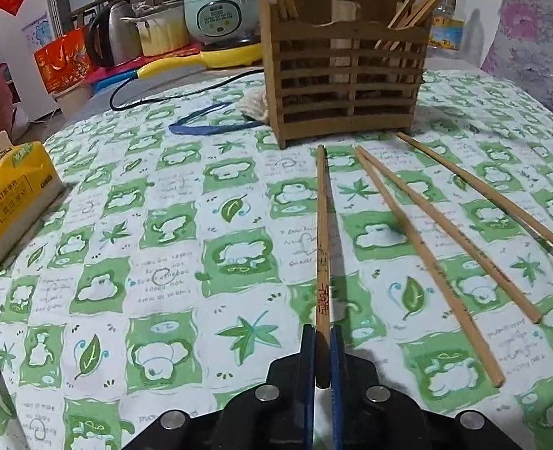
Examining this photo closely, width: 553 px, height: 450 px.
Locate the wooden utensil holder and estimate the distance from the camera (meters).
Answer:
[346, 80], 0.245 meters

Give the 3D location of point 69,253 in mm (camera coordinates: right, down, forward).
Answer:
(-167, 17, 201)

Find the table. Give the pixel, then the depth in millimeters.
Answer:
(164, 238), 200 millimeters

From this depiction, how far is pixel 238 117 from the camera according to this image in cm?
33.1

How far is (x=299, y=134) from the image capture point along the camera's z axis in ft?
0.894

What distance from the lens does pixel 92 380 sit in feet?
0.421

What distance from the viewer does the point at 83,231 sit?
8.56 inches

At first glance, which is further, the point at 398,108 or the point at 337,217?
the point at 398,108

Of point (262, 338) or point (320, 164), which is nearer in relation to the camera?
point (262, 338)

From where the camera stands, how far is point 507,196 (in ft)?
0.676

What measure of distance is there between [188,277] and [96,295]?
67 millimetres

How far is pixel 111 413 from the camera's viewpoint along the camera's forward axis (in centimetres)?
11.5

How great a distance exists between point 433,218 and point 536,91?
65.6 centimetres

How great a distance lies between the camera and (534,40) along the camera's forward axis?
410 millimetres

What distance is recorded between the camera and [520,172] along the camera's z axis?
231 millimetres

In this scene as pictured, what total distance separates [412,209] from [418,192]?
24 mm

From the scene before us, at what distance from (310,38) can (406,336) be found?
22.4 centimetres

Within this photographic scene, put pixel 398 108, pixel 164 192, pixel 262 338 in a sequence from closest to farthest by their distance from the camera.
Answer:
pixel 262 338 < pixel 164 192 < pixel 398 108

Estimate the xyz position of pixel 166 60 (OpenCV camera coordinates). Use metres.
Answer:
(-0.231, -0.334, 0.522)

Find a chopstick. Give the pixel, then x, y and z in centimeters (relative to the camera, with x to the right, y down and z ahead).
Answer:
[321, 238], at (2.7, 0.8, 17.8)
